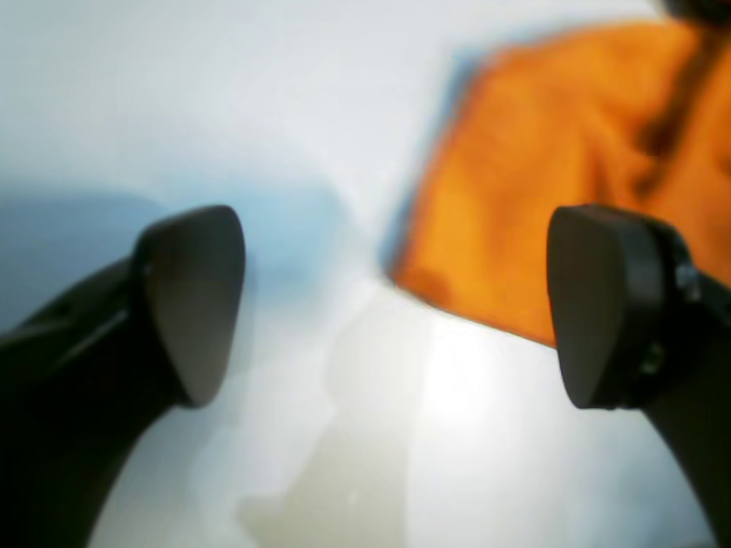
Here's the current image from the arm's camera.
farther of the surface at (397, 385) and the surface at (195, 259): the surface at (397, 385)
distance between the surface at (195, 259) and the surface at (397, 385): 0.092 metres
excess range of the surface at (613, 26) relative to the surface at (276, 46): 0.039 metres
